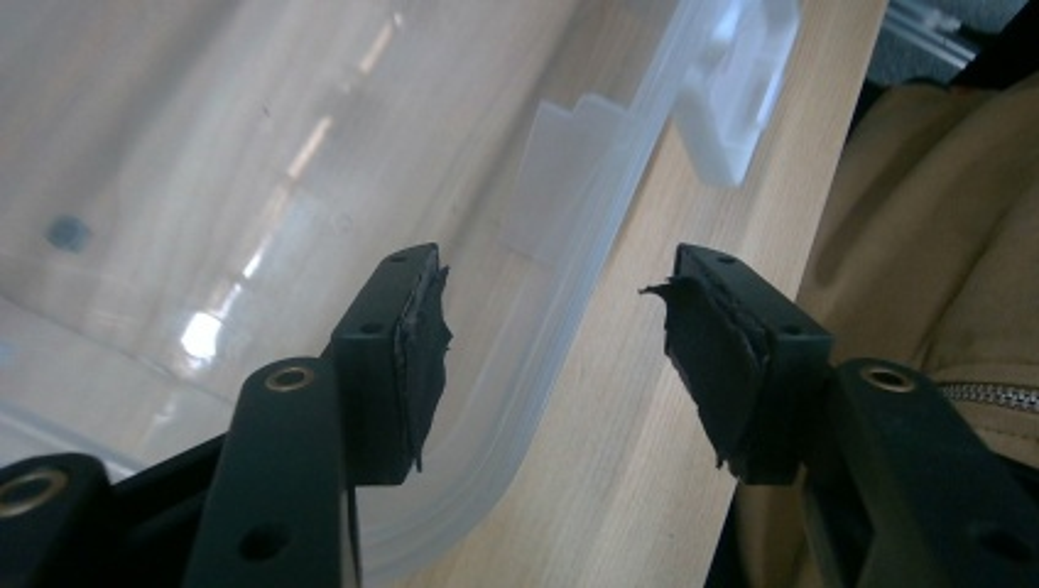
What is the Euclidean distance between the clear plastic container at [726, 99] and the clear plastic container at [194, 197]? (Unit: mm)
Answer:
181mm
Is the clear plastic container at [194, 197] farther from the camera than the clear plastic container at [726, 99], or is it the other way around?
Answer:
The clear plastic container at [194, 197]
